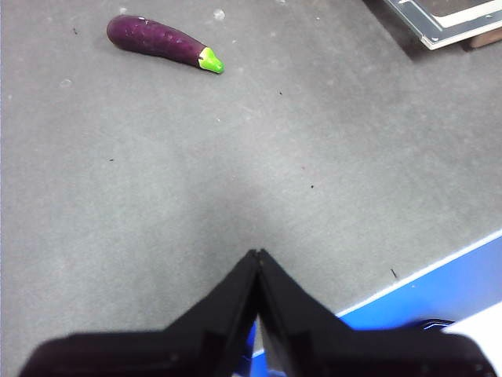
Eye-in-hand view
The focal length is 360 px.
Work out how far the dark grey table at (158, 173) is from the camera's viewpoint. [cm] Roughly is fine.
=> 40 centimetres
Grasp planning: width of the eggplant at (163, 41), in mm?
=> 38 millimetres
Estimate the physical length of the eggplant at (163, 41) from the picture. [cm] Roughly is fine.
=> 15 centimetres
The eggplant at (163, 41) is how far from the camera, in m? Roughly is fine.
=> 0.45 metres
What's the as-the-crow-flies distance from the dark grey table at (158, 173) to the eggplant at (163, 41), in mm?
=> 176 millimetres
